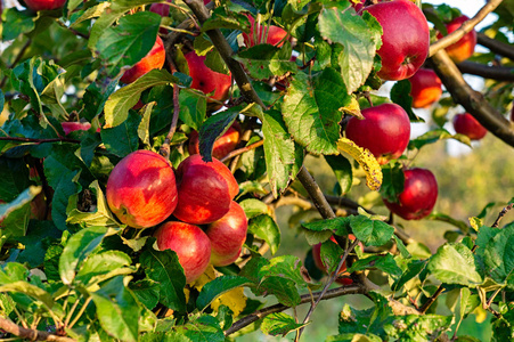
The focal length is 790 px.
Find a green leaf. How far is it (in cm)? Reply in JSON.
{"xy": [351, 41], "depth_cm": 66.3}
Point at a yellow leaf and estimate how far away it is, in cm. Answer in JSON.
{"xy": [364, 162], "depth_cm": 83.3}
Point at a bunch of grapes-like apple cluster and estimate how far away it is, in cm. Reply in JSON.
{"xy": [185, 206], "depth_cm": 81.5}
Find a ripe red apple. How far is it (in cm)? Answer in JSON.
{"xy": [141, 189], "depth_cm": 76.5}
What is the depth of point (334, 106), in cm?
72.8
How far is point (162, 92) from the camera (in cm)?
87.4
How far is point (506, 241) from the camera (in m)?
0.74
